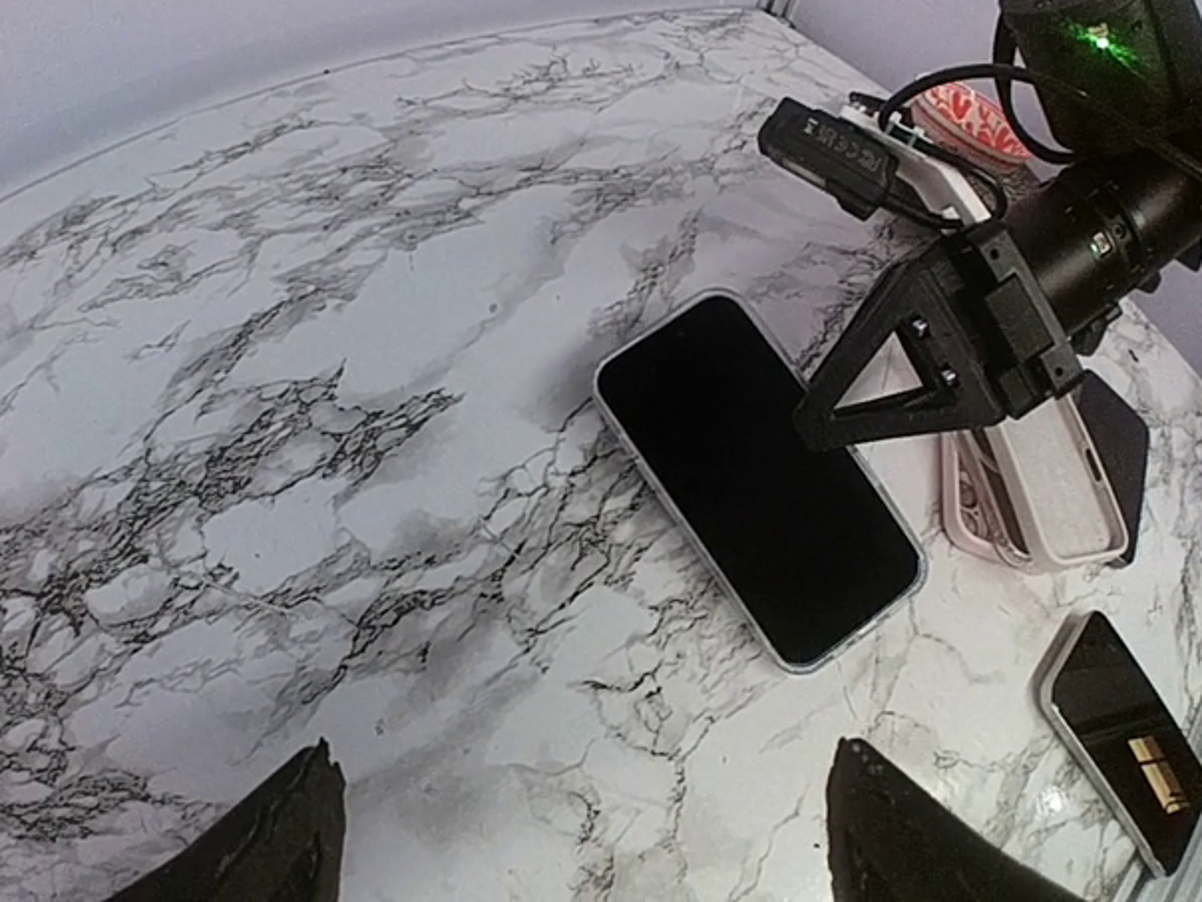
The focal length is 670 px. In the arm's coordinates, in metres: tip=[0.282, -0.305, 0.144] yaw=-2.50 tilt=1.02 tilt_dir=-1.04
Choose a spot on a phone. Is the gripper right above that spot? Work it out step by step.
Phone: pixel (793, 524)
Spot straight below the gripper: (519, 810)
Error right in the image ≈ 0.101 m
Error up in the image ≈ 0.102 m
Image right, in the arm's axes = (cos(yaw), sin(yaw)) = (cos(-2.50), sin(-2.50)) = (-0.801, -0.598)
Image up, in the arm's axes = (-sin(yaw), cos(yaw)) = (0.598, -0.801)
Move = error right × image right + error up × image up = 0.101 × (-0.801, -0.598) + 0.102 × (0.598, -0.801) = (-0.020, -0.142) m
Goal = tip + move = (0.282, -0.305) + (-0.020, -0.142) = (0.262, -0.447) m
Distance to move = √((-0.020)² + (-0.142)²) = 0.143 m
Lined up (within 0.02 m)? 0.143 ≥ 0.02, so no
